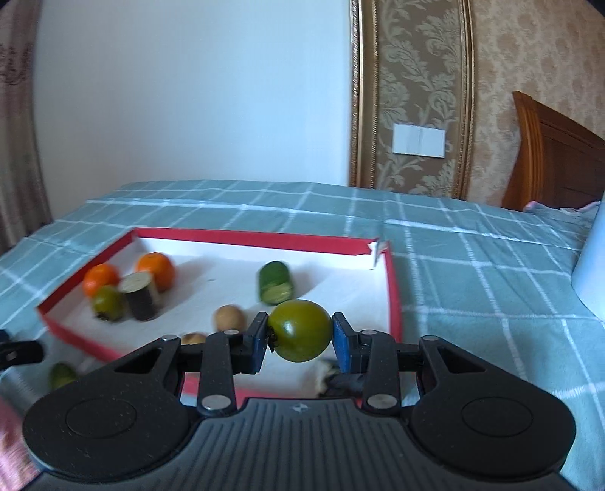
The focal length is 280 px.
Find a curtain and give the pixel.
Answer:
[15,125]

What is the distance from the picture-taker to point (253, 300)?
261mm

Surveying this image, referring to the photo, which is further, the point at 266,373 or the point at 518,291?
the point at 518,291

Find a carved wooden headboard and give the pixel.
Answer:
[556, 155]

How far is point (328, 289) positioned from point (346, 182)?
0.595 meters

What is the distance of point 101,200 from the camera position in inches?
22.35

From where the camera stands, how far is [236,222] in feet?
1.413

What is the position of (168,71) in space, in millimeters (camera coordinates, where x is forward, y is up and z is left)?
(695, 576, 420)

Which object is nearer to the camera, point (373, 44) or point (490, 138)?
point (373, 44)

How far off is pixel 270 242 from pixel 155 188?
0.486 m

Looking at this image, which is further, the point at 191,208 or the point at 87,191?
the point at 87,191

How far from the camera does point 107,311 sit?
0.691ft

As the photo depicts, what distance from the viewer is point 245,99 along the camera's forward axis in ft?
2.488

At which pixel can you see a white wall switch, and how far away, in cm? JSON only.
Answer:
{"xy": [419, 141], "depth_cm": 74.5}

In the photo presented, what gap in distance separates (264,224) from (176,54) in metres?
0.715

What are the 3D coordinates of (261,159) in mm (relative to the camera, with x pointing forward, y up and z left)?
(847, 289, 120)

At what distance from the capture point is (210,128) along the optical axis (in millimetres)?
794

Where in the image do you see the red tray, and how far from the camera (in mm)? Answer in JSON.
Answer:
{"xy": [390, 280], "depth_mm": 238}

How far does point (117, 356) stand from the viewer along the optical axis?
0.156m

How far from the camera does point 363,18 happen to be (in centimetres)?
56.6

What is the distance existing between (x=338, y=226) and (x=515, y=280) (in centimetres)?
26.4
